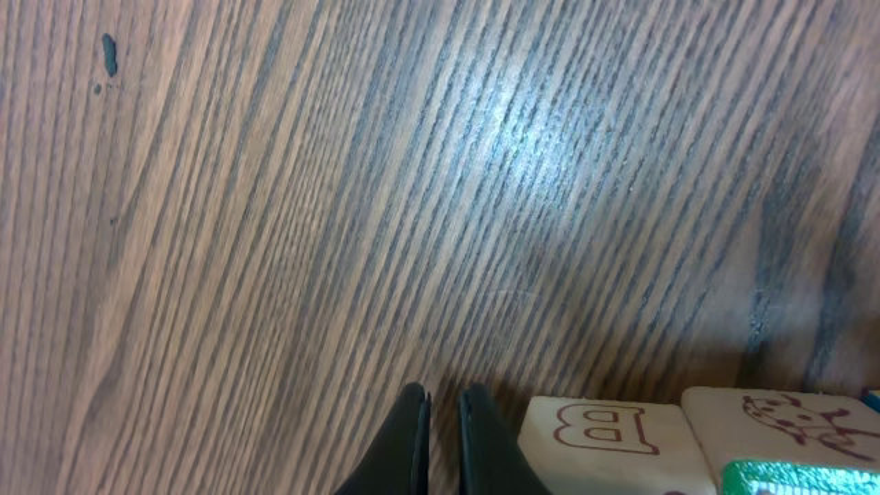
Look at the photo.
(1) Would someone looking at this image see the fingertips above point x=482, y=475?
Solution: Yes.
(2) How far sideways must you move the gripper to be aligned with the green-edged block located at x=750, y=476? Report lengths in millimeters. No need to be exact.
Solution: Right 45 millimetres.
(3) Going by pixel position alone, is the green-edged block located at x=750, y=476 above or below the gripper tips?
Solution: Below.
